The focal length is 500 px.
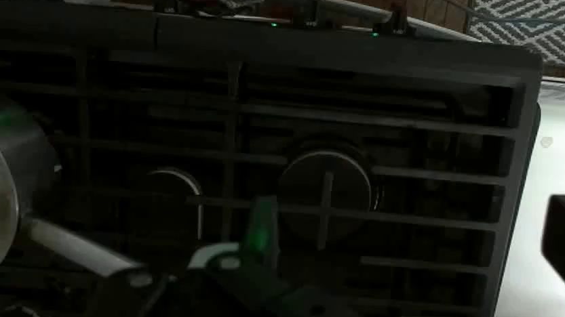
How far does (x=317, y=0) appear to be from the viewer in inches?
21.83

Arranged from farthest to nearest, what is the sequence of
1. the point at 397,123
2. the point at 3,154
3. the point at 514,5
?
the point at 514,5
the point at 397,123
the point at 3,154

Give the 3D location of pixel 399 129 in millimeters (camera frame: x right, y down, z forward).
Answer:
(122, -31, 511)

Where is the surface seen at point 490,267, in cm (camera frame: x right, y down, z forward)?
(22.0, 11.5, 51.3)

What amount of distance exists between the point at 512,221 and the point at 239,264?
18.06 inches

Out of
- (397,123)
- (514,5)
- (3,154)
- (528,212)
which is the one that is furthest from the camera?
(514,5)

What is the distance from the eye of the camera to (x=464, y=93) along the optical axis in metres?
0.497

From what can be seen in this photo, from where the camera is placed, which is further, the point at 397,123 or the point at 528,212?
the point at 528,212

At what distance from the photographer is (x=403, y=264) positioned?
533 mm

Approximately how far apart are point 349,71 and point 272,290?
15.53 inches

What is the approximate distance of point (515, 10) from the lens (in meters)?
1.357

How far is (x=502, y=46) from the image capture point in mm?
466

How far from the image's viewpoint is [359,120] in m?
0.502

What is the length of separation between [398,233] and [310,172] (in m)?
0.122

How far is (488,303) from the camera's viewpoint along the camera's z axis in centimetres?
52.8

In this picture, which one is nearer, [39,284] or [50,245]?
[50,245]

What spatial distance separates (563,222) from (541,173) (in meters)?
0.490

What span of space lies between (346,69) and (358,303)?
0.257 m

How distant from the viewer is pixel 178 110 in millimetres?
527

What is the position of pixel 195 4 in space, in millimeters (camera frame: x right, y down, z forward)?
(-103, -185, 603)

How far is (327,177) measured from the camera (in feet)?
1.657

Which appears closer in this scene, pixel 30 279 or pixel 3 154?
pixel 3 154

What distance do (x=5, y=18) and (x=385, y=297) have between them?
47.9 centimetres
